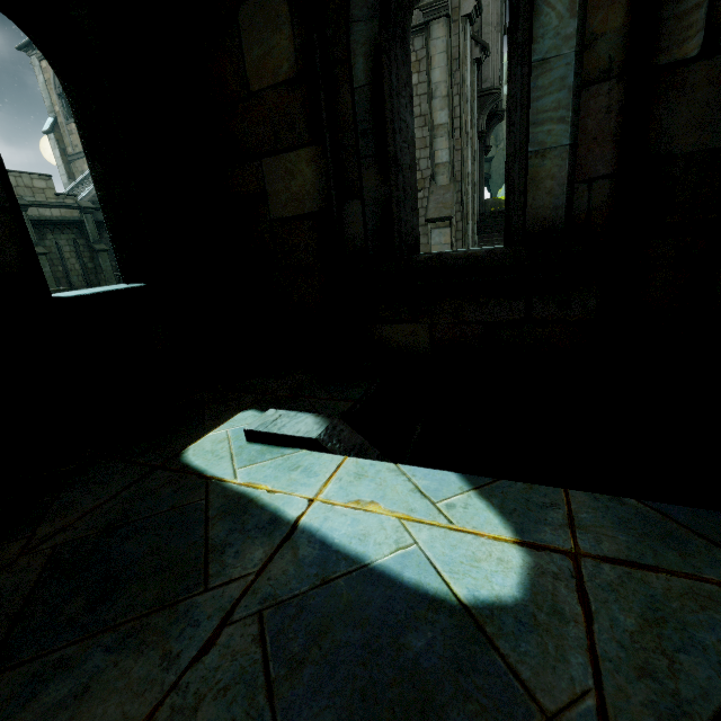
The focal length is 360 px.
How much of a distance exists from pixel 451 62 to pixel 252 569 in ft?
50.1

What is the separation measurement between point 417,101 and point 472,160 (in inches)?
154

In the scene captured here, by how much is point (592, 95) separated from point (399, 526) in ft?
8.17

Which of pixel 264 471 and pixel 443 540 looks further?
pixel 264 471

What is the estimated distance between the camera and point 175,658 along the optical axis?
3.13 feet

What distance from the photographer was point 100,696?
0.88 meters

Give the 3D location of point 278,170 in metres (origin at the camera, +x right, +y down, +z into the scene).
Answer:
(-0.66, -1.54, 2.93)

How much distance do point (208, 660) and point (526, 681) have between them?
0.78m

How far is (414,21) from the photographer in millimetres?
11984

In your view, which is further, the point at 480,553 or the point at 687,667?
the point at 480,553

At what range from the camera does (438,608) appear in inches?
39.6

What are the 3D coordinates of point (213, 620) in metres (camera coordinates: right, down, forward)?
(-0.43, 0.75, 1.04)

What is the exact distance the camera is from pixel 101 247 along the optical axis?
62.7 ft

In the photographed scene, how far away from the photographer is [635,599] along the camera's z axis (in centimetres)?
97

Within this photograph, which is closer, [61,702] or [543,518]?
[61,702]

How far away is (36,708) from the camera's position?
34.5 inches

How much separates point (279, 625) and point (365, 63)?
3.02m

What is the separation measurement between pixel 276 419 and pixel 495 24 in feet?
72.8

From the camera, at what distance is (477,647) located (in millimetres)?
904

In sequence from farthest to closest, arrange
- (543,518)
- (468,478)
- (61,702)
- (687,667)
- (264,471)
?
(264,471) > (468,478) > (543,518) > (61,702) > (687,667)

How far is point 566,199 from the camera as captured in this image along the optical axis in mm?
2184

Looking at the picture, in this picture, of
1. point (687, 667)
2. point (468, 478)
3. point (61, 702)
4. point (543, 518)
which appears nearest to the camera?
point (687, 667)

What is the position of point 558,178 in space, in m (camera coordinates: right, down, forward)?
(1.18, -1.09, 2.16)
